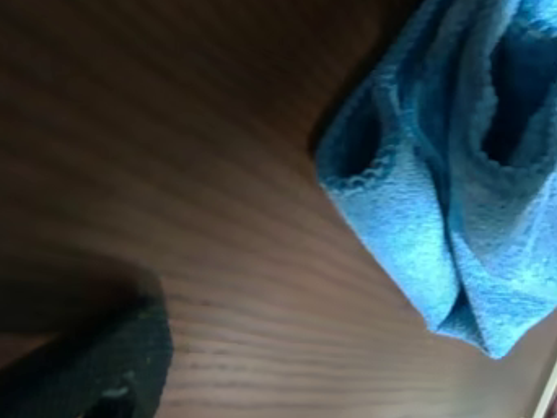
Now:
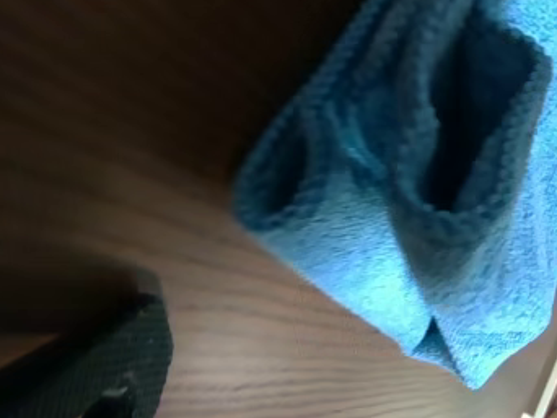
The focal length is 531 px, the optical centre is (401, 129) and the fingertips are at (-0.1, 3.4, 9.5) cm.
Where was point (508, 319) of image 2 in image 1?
[540, 280]
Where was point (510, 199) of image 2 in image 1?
[553, 164]
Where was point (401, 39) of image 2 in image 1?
[465, 31]
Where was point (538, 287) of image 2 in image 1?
out of view
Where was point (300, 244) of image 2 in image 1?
[372, 203]
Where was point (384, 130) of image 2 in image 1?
[434, 114]
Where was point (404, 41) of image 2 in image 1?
[468, 33]
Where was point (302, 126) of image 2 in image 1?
[374, 104]
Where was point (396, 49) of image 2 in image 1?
[460, 40]
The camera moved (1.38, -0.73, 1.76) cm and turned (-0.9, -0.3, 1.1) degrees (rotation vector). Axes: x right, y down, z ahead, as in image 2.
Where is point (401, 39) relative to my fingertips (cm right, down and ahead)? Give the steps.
In image 1: (465, 31)
Lens distortion: small
With the camera's turn undone = (465, 31) rotated by (0.9, 0.3, -1.1) degrees = (466, 21)
Disparity in x = 466 − 401 = 65 px
Pixels from centre = 466 − 401 = 65 px
Depth = (focal length × move right − pixels from centre × move ahead) ÷ disparity = (531 × 1.38 − 65 × 1.76) ÷ 65 = (732.78 − 114.4) ÷ 65 = 618.38 ÷ 65 = 9.5 cm
Right of the camera = (x − centre x) × depth ÷ focal length = (401 − 401) × 9.5 ÷ 531 = 0.0 cm
Down from the camera = (y − centre y) × depth ÷ focal length = (39 − 129) × 9.5 ÷ 531 = -1.6 cm
Offset = (right, down, depth) − fingertips = (0.0, -1.6, 9.5) − (-0.1, 3.4, 9.5) = (0.1, -5.0, 0.0) cm
If I closed now, would that point be between the fingertips? no
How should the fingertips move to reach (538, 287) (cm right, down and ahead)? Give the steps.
In image 1: out of view, so can't triangulate
Estimated depth ≈ 15.6 cm
Right of the camera = (x − centre x) × depth ÷ focal length = (538 − 401) × 15.6 ÷ 531 = 4.0 cm
Down from the camera = (y − centre y) × depth ÷ focal length = (287 − 129) × 15.6 ÷ 531 = 4.6 cm
Offset = (right, down, depth) − fingertips = (4.0, 4.6, 15.6) − (-0.1, 3.4, 9.5) = (4.1, 1.2, 6.1) cm
If I closed now, would that point be between the fingertips? no
